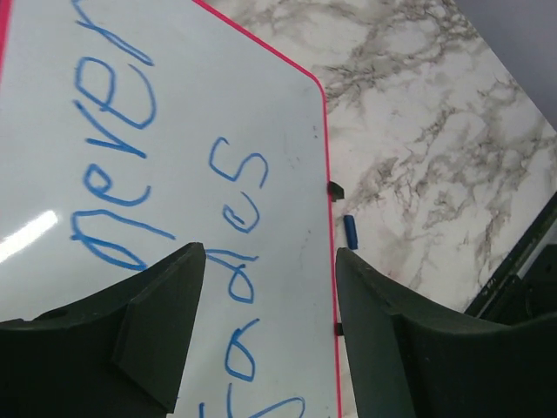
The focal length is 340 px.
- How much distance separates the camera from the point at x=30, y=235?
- 17.6 cm
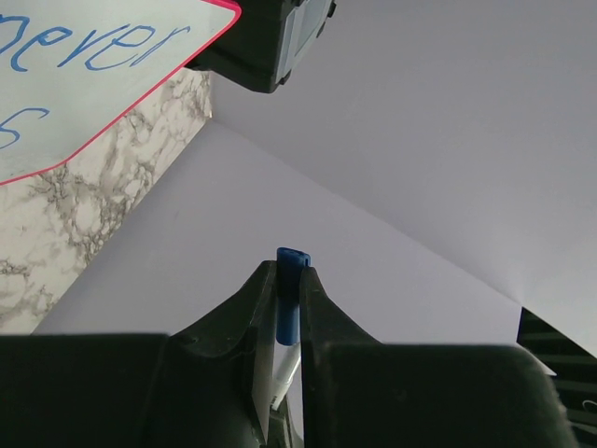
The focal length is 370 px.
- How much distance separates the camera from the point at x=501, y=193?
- 67.0 cm
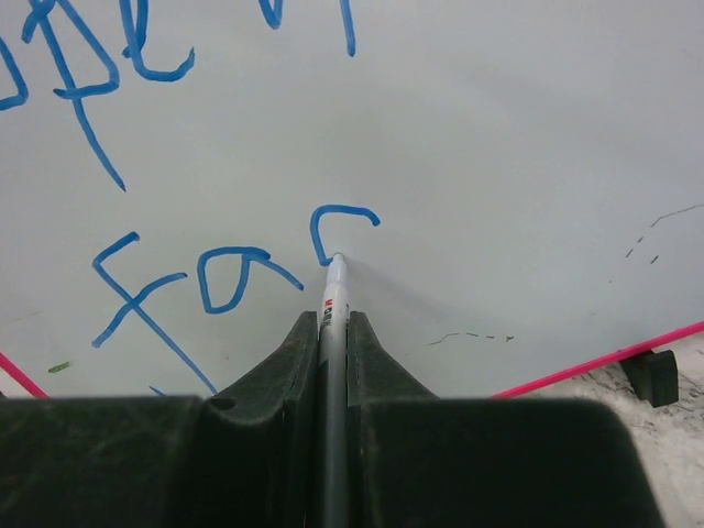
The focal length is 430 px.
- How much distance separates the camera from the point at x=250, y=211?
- 17.9 cm
